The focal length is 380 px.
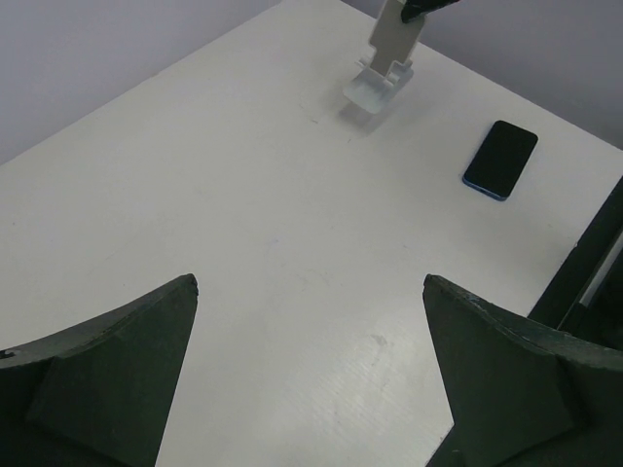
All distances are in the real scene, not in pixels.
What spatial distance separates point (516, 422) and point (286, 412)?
1.211ft

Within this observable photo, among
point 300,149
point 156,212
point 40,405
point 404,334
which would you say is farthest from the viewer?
point 300,149

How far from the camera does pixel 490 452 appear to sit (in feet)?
0.307

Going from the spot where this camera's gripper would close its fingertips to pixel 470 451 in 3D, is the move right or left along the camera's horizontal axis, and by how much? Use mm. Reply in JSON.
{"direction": "right", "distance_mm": 45}

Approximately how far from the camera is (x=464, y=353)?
0.109m

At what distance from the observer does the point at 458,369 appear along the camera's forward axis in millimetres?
114

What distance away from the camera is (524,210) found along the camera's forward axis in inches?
21.15

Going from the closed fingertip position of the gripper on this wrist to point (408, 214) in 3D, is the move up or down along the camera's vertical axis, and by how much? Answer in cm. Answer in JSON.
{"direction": "up", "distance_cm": 5.2}

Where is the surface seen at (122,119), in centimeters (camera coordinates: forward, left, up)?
(61.7, 31.2, 19.6)

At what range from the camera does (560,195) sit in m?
0.550

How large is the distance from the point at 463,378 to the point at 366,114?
57.3 centimetres

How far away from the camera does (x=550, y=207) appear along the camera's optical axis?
1.772ft

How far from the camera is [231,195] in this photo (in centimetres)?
54.7

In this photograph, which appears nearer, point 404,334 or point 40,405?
point 40,405

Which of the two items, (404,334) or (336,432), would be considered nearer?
(336,432)

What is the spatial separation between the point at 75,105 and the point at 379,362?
1.970ft

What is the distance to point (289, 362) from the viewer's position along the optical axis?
0.437m

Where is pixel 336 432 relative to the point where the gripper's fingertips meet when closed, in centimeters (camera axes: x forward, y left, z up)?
(25.3, -2.5, -18.7)

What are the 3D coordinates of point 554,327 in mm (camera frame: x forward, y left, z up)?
(460, -292, -107)

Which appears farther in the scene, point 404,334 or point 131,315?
point 404,334

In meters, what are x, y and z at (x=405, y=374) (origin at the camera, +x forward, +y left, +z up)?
(0.432, -0.104, -0.152)

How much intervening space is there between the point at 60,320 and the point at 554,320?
602 mm

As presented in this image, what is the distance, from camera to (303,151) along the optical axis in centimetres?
58.6

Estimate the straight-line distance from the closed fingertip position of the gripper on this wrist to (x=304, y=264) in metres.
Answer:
0.347

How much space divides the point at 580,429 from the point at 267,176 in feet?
1.731

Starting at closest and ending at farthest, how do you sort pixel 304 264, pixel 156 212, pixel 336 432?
pixel 336 432 → pixel 304 264 → pixel 156 212

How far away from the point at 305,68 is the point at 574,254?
0.518 meters
